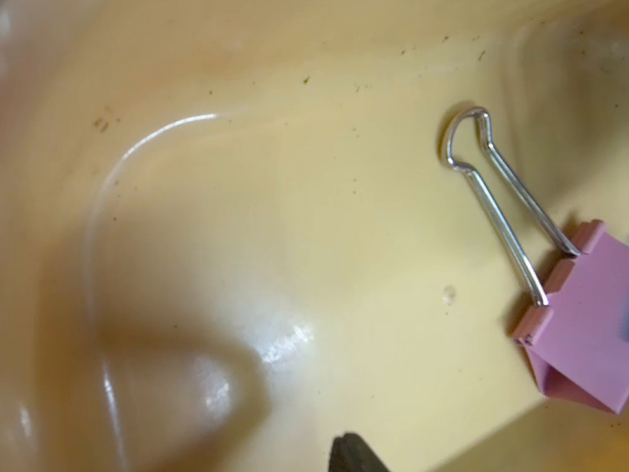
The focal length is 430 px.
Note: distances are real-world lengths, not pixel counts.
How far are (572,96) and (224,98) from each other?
0.129 metres

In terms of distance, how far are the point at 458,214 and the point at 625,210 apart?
8.5cm

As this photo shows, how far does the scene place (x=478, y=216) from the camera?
151 mm

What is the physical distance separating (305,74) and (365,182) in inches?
1.28

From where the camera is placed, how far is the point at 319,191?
0.116 metres

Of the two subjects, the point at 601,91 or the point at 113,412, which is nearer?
the point at 113,412

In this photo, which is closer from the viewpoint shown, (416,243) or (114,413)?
(114,413)

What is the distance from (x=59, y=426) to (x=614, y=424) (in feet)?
0.654

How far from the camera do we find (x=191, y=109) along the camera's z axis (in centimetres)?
9.3

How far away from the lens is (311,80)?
0.110 m

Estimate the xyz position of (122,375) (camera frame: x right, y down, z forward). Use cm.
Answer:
(-4.4, 3.0, 9.1)

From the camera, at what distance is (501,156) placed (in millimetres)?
151

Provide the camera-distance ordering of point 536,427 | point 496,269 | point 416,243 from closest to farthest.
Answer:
point 416,243
point 496,269
point 536,427

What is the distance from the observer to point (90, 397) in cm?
8.7

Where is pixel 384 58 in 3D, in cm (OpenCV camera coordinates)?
(1.7, -4.5, 12.2)

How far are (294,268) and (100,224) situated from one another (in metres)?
0.051

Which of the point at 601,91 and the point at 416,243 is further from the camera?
the point at 601,91

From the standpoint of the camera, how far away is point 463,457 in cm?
16.0

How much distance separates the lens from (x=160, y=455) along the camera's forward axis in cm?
9.7

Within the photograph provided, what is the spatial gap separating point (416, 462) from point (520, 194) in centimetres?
8.7

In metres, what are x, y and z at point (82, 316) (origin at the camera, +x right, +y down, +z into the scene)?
(-0.051, 0.017, 0.085)

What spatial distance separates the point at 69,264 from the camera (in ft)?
0.272

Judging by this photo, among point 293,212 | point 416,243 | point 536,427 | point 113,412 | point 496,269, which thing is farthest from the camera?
point 536,427
